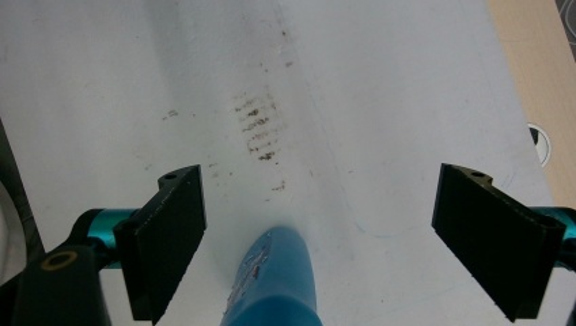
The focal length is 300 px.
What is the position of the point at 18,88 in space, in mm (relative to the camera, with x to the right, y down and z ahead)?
(-269, -74, 293)

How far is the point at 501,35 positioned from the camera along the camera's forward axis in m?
0.323

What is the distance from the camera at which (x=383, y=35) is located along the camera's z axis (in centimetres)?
30.0

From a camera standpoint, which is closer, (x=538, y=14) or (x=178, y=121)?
(x=178, y=121)

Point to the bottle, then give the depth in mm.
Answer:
(275,285), 155 mm

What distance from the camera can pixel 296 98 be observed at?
0.298 meters

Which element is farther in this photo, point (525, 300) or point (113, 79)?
point (113, 79)

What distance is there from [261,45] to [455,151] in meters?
0.226

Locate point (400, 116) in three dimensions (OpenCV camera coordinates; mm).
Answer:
(115, -47, 300)

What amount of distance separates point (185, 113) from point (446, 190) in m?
0.258

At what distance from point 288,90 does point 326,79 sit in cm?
4.0

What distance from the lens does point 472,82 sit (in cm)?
30.2

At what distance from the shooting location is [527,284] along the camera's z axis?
0.066 meters

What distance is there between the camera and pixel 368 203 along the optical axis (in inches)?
11.76

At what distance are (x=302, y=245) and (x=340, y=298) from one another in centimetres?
8.0

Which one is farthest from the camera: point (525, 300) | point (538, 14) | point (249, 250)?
point (538, 14)

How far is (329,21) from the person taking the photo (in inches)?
11.78

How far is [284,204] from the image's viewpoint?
0.297m
